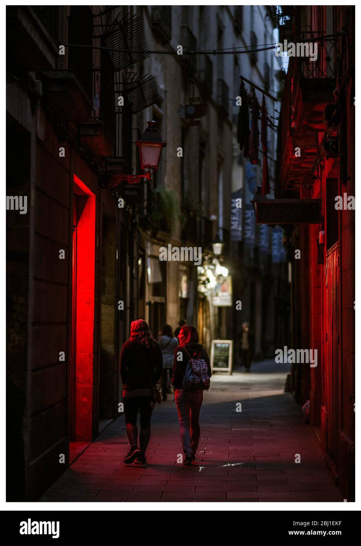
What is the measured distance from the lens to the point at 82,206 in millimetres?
11961

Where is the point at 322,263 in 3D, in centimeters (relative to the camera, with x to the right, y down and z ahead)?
(208, -14, 1140)

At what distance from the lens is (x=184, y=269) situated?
78.6ft

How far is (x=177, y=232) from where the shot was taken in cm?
2273

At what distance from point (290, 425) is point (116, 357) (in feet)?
11.0

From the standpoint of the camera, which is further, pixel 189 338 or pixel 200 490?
pixel 189 338

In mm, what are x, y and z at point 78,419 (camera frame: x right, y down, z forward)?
(-1516, 2181, 11594)

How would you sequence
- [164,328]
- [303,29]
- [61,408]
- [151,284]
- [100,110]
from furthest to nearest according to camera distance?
[151,284]
[164,328]
[303,29]
[100,110]
[61,408]

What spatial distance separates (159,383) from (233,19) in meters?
18.4

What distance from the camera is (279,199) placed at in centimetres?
1111

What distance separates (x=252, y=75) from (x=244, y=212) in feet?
29.2

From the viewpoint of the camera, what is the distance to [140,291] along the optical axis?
61.1ft

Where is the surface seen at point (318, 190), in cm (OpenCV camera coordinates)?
(212, -126, 1195)

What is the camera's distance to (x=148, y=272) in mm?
19453

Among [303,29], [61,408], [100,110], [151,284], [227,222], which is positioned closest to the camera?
[61,408]

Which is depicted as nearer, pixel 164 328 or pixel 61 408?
pixel 61 408

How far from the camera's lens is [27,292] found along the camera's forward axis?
7488 mm

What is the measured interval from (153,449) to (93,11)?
21.2ft

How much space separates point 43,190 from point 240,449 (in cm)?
505

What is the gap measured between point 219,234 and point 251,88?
13987 mm

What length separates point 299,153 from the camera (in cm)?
1175

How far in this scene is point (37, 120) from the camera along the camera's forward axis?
785cm

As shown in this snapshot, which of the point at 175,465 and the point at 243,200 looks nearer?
the point at 175,465
